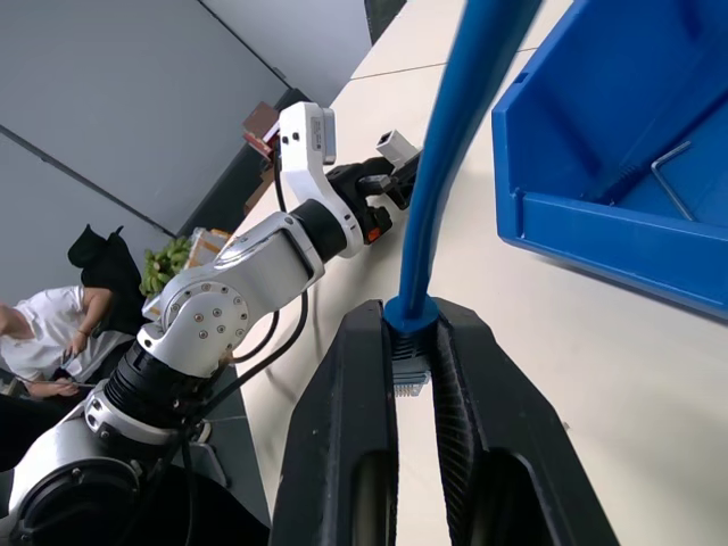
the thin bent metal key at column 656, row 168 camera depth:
21 cm.
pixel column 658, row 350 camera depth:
18 cm.
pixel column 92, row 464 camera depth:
26 cm.
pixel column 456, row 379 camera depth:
7 cm.
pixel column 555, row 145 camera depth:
21 cm.
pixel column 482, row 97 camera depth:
5 cm.
